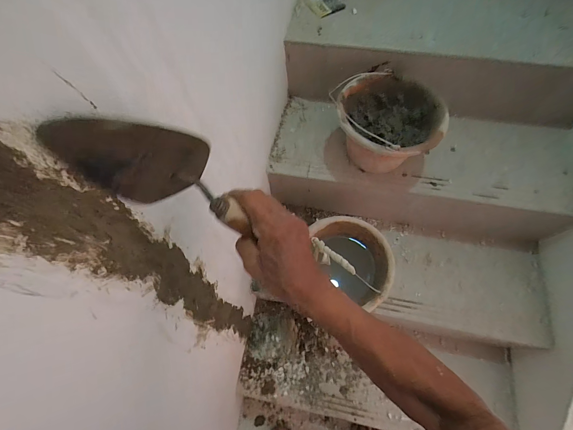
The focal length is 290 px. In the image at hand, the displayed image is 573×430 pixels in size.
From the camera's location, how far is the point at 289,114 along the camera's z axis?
0.88 metres

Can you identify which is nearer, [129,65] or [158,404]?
[129,65]

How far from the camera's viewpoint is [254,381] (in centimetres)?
91.0

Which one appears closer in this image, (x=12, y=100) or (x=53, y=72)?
(x=12, y=100)

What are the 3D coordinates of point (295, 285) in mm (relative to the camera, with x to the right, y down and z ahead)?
(9, 75, 305)

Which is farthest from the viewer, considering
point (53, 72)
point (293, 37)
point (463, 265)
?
point (463, 265)

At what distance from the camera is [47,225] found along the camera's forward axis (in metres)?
0.20

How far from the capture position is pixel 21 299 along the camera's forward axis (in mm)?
189

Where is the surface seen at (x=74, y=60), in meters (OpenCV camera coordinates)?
(-0.147, -0.107, 0.199)

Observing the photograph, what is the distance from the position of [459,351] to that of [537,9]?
0.99 meters

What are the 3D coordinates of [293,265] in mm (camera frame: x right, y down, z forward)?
(7, 54, 305)

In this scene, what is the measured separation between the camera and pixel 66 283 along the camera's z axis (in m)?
0.22

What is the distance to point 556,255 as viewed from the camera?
788mm

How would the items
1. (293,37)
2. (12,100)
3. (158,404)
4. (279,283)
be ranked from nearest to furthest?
(12,100)
(279,283)
(158,404)
(293,37)

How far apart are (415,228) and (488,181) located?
229mm

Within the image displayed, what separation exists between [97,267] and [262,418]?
1036 millimetres

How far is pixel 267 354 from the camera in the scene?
928 millimetres

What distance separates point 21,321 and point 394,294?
80.8cm

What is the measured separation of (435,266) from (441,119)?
424 mm

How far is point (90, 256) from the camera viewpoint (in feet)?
0.79

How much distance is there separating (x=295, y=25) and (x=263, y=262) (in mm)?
736

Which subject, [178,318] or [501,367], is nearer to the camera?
[178,318]

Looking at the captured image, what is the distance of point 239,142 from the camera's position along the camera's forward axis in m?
0.59
